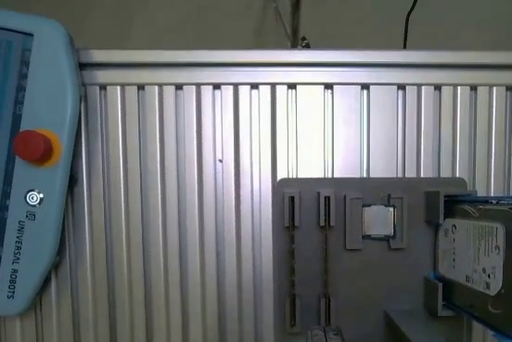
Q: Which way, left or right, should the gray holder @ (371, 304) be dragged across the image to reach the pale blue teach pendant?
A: left
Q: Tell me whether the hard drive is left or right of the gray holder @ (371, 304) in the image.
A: right
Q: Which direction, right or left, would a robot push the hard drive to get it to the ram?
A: left
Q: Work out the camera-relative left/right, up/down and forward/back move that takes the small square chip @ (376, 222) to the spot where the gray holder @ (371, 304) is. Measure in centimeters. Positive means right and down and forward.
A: [-0.2, 8.9, 1.3]
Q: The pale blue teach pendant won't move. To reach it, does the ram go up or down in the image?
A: up
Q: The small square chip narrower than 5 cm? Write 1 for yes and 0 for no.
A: 1
